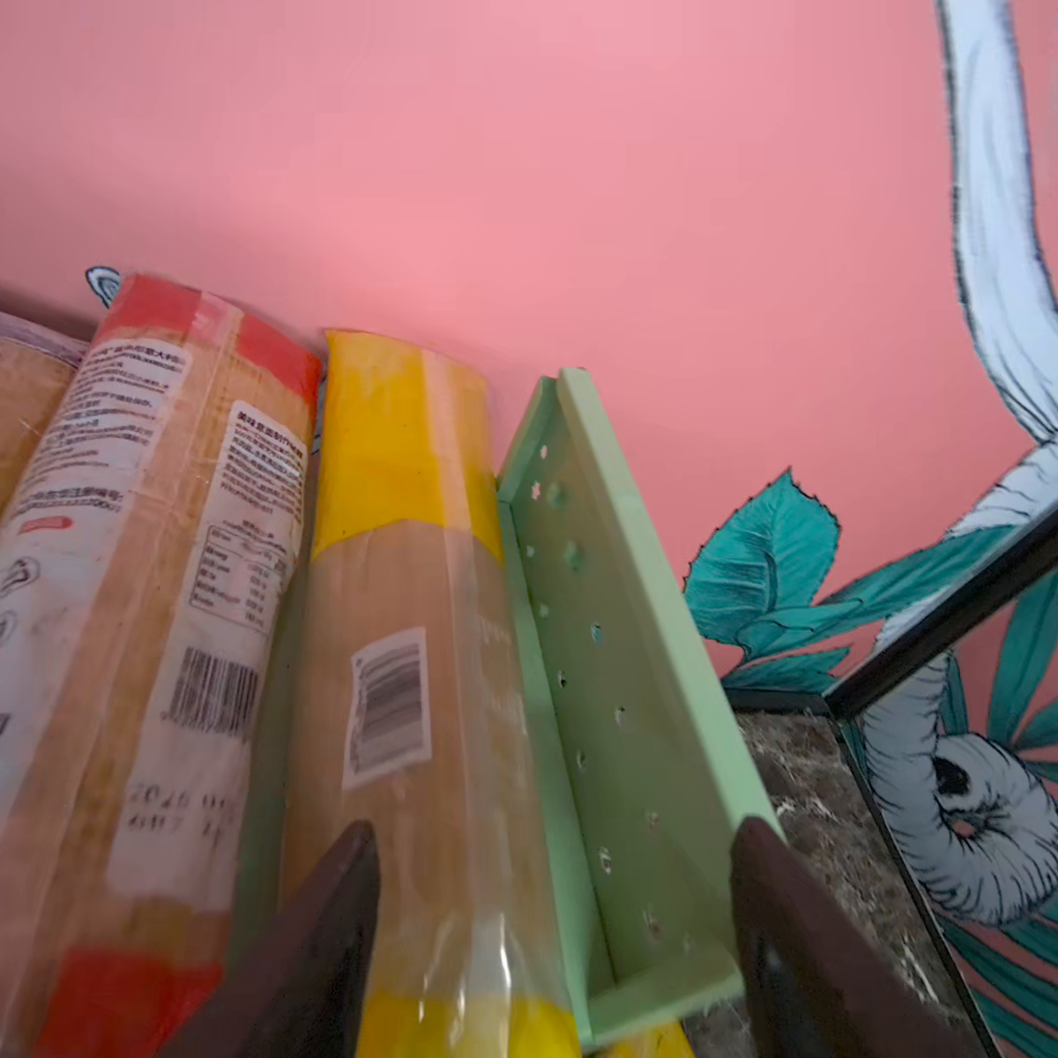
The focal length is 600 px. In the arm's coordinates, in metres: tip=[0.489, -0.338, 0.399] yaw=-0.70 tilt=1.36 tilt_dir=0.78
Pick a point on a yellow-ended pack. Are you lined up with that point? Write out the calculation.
Yellow-ended pack: pixel (404, 642)
Spot straight below the gripper: (455, 957)
Gap right in the picture ≈ -0.023 m
Gap up in the picture ≈ 0.072 m
Picture right, in the arm's axes = (cos(yaw), sin(yaw)) = (cos(-0.70), sin(-0.70)) = (0.765, -0.644)
Picture up, in the arm's axes = (-sin(yaw), cos(yaw)) = (0.644, 0.765)
Move = gap right × picture right + gap up × picture up = -0.023 × (0.765, -0.644) + 0.072 × (0.644, 0.765) = (0.029, 0.070) m
Target = tip + move = (0.489, -0.338) + (0.029, 0.070) = (0.518, -0.268) m
Distance to move = √(0.029² + 0.070²) = 0.076 m
Lined up (within 0.02 m)? 0.076 ≥ 0.02, so no
